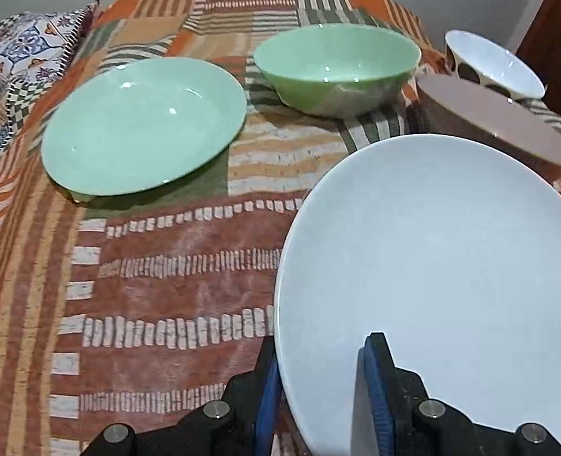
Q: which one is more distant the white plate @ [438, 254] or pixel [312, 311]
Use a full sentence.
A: Of the pair the white plate @ [438, 254] and pixel [312, 311], the one farther out is the white plate @ [438, 254].
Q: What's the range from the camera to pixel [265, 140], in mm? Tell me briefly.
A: Pixel [265, 140] is at a depth of 248 millimeters.
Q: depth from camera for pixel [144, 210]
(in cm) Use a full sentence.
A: In this image, the depth of pixel [144, 210] is roughly 21.5 centimeters.
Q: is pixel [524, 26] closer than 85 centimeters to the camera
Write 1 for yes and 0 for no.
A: 0
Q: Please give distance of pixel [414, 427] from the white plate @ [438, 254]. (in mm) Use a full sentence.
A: The 3D distance between pixel [414, 427] and the white plate @ [438, 254] comes to 100 millimeters.
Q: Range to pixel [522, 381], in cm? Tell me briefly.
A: From the lens, pixel [522, 381] is about 11.7 centimeters away.
